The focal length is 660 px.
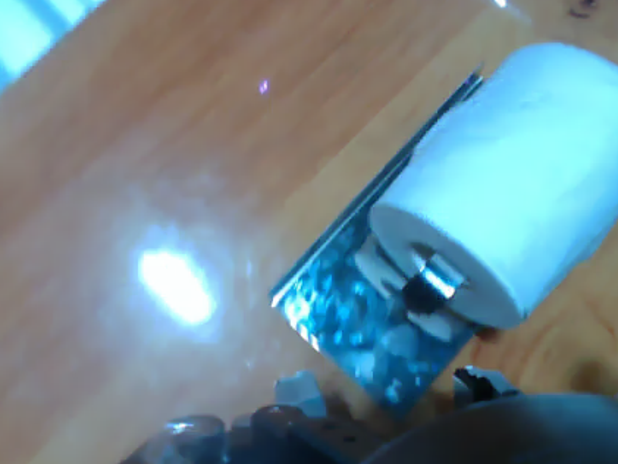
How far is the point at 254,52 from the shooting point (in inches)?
14.58

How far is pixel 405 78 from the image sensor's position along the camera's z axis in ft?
1.211

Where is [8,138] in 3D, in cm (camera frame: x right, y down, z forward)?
(-16.6, -5.1, 35.9)

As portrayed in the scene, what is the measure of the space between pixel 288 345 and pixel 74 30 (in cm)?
21.3

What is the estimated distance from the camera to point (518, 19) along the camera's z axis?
376 mm

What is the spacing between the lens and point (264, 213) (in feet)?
1.167

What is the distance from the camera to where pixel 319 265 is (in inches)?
13.74

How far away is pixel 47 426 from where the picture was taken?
336 mm

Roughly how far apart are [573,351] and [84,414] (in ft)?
0.828

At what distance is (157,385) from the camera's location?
0.340 meters

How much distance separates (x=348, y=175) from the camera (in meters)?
0.359

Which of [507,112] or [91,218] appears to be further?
[91,218]

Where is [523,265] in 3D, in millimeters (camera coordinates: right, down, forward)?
(77, 12, 246)

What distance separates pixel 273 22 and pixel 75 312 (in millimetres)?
192

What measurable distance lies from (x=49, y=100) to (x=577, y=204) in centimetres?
27.4

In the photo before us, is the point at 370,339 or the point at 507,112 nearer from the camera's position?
the point at 507,112

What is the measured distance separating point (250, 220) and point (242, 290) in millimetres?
37

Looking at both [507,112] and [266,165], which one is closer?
[507,112]

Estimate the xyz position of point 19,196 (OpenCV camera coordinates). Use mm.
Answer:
(-157, -20, 355)

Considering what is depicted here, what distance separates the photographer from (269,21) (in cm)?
37.3

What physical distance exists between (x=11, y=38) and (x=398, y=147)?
0.225 metres
